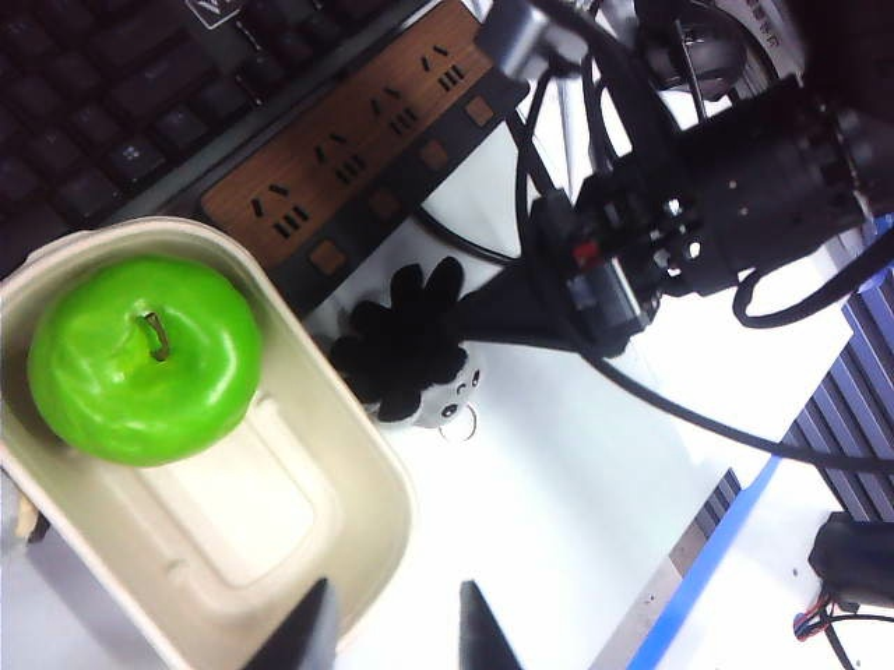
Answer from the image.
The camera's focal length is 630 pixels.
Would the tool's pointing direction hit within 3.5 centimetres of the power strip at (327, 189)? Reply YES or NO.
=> NO
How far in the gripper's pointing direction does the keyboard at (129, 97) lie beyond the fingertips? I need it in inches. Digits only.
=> 8.2
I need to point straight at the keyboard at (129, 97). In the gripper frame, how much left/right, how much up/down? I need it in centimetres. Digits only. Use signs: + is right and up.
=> [-12.6, 3.9]
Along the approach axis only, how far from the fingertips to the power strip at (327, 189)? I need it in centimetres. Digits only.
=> 23.5
